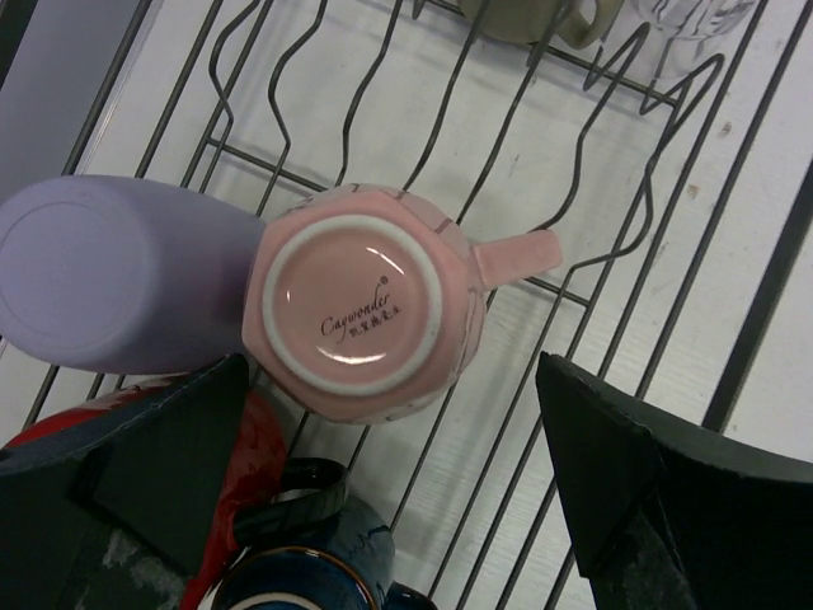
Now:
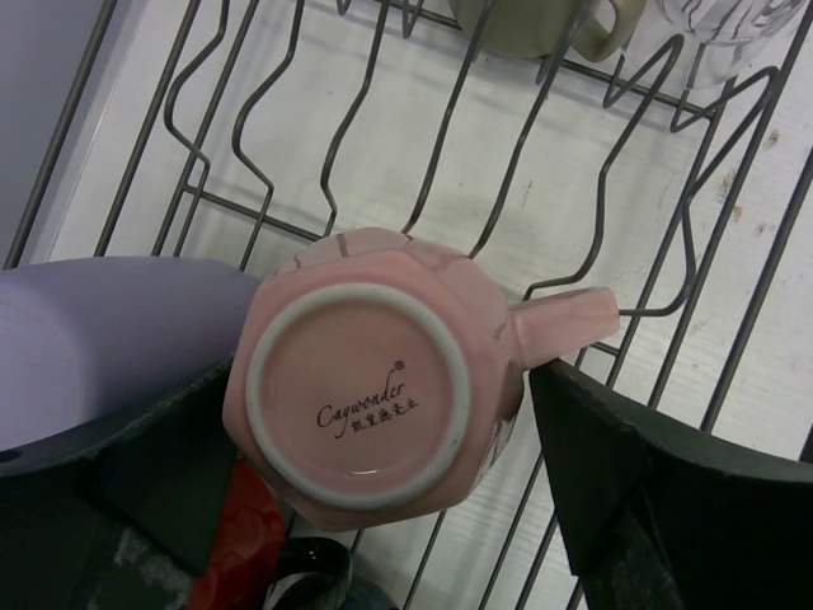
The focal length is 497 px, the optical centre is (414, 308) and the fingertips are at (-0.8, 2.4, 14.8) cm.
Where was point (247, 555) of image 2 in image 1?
[256, 466]
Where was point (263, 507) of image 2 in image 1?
[270, 433]
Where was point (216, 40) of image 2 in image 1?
[252, 5]
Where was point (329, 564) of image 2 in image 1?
[327, 482]
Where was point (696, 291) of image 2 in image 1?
[652, 253]
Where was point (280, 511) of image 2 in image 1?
[284, 436]
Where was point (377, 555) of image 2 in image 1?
[366, 488]
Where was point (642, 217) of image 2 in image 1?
[613, 191]
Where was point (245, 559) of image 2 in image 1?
[255, 469]
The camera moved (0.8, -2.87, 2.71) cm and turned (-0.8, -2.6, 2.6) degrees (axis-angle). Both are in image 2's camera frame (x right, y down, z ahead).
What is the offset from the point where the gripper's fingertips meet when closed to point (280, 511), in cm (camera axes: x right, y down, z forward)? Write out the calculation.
In image 1: (284, 436)
Lens distortion: small
Without the rotation = (284, 436) rotated by (0.8, 2.6, -2.6) degrees = (314, 433)
Parallax in y = 433 − 511 = -78 px
Pixels from centre = 433 − 308 = 125 px
Depth = (focal length × move down − pixels from centre × move ahead) ÷ parallax = (497 × (-2.87) − 125 × 2.71) ÷ (-78) = (-1426.39 − 338.75) ÷ (-78) = -1765.14 ÷ (-78) = 22.6 cm
Right of the camera = (x − centre x) × depth ÷ focal length = (280 − 414) × 22.6 ÷ 497 = -6.1 cm
Down from the camera = (y − centre y) × depth ÷ focal length = (511 − 308) × 22.6 ÷ 497 = 9.2 cm
Offset = (right, down, depth) − fingertips = (-6.1, 9.2, 22.6) − (-0.8, 2.4, 14.8) = (-5.3, 6.8, 7.8) cm
Between the fingers? no
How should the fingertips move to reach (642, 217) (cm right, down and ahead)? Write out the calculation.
In image 1: (613, 191)
Lens distortion: small
Without the rotation = (613, 191) rotated by (0.8, 2.6, -2.6) degrees = (635, 172)
Parallax in y = 172 − 217 = -45 px
Pixels from centre = 172 − 308 = -136 px
Depth = (focal length × move down − pixels from centre × move ahead) ÷ parallax = (497 × (-2.87) − (-136) × 2.71) ÷ (-45) = (-1426.39 − (-368.56)) ÷ (-45) = -1057.83 ÷ (-45) = 23.5 cm
Right of the camera = (x − centre x) × depth ÷ focal length = (642 − 414) × 23.5 ÷ 497 = 10.8 cm
Down from the camera = (y − centre y) × depth ÷ focal length = (217 − 308) × 23.5 ÷ 497 = -4.3 cm
Offset = (right, down, depth) − fingertips = (10.8, -4.3, 23.5) − (-0.8, 2.4, 14.8) = (11.6, -6.7, 8.7) cm
Between the fingers? no
